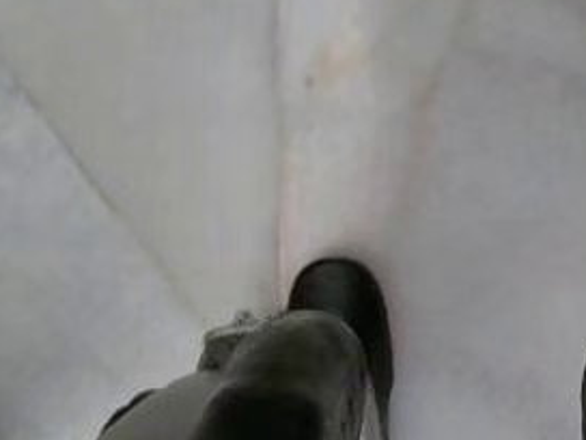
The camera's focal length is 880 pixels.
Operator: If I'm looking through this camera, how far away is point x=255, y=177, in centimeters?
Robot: 63.7 centimeters.
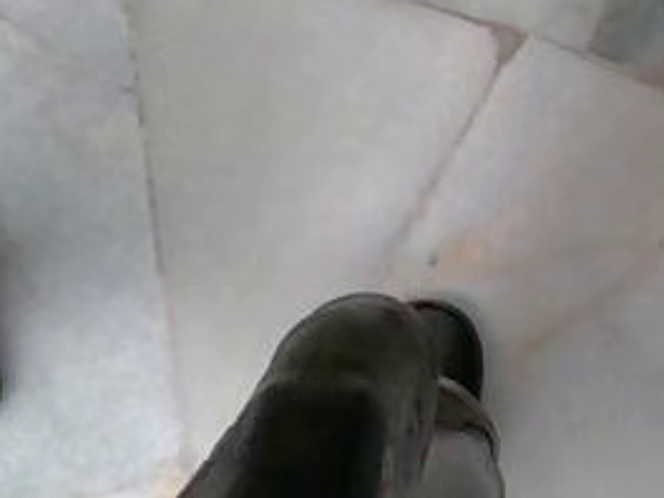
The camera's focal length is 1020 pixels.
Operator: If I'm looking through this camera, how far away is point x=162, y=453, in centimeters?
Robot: 65.9 centimeters.
